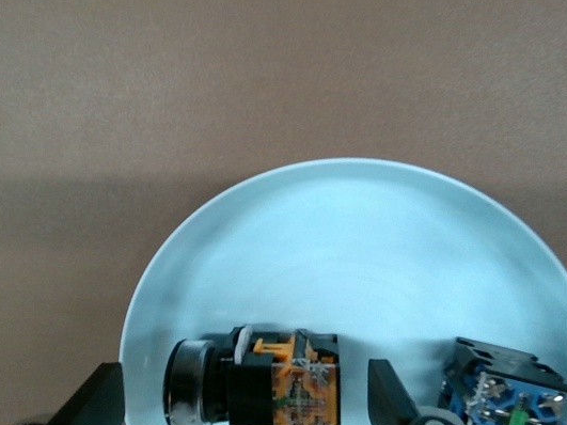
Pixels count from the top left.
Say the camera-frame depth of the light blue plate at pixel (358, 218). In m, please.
Somewhere near 0.166 metres.
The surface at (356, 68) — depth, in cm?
16.0 centimetres.
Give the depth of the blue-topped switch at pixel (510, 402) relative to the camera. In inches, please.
About 5.7 inches from the camera.
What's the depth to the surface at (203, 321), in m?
I'd say 0.179 metres.
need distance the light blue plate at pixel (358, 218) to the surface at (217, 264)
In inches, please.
They're about 2.4 inches apart.
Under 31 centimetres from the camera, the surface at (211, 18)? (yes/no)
Yes
